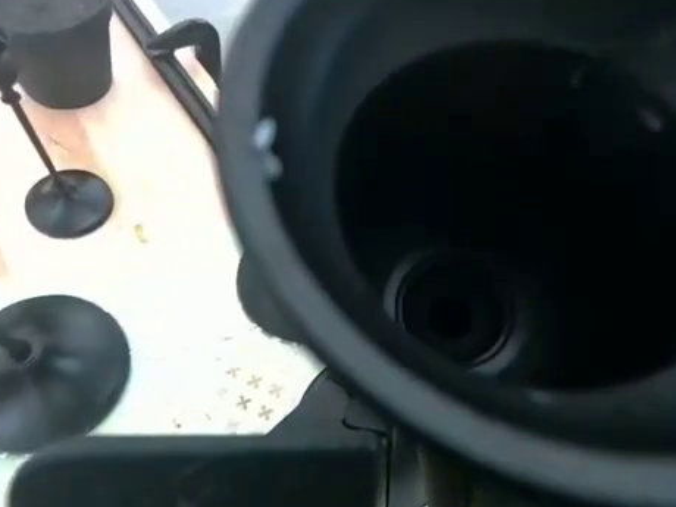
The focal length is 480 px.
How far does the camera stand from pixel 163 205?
0.442 metres

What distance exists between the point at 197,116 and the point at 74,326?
323 mm

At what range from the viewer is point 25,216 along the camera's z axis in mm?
416

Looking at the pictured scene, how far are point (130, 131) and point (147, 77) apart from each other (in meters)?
0.076

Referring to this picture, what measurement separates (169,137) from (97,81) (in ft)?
0.280

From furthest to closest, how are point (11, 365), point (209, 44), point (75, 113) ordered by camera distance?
1. point (209, 44)
2. point (75, 113)
3. point (11, 365)

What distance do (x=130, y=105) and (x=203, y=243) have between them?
0.181 meters

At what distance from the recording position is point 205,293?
0.242 metres

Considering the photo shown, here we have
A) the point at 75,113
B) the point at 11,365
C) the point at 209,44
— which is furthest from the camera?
the point at 209,44

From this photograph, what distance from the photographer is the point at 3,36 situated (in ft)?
0.951

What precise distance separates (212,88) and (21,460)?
15.87 inches

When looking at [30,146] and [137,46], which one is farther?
[137,46]

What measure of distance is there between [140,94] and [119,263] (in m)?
0.197

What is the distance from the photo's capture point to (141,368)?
0.220 m

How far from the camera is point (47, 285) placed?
391 millimetres

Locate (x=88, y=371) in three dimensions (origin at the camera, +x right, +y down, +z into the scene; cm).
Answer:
(-10.6, 5.0, 20.5)

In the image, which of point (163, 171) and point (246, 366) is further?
point (163, 171)

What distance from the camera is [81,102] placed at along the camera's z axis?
47.5 cm

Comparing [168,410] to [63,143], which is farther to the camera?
[63,143]

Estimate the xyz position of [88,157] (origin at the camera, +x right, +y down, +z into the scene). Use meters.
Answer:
(-0.234, -0.090, 0.455)

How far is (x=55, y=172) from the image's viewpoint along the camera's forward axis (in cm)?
38.9

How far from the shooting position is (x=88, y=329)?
215mm

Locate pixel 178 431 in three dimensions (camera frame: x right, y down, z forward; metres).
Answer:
(-0.070, 0.078, 0.210)
